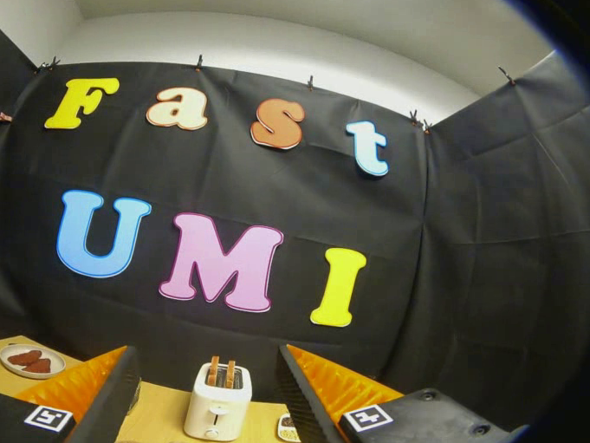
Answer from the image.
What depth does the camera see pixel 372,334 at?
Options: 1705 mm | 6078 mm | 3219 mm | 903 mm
903 mm
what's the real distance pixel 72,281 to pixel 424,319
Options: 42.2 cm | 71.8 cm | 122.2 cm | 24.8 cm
122.2 cm
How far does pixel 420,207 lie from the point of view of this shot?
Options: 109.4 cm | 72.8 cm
109.4 cm
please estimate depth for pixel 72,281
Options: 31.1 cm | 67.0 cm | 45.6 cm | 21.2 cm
67.0 cm
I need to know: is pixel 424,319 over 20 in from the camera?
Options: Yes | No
Yes
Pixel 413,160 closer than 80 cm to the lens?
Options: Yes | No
No
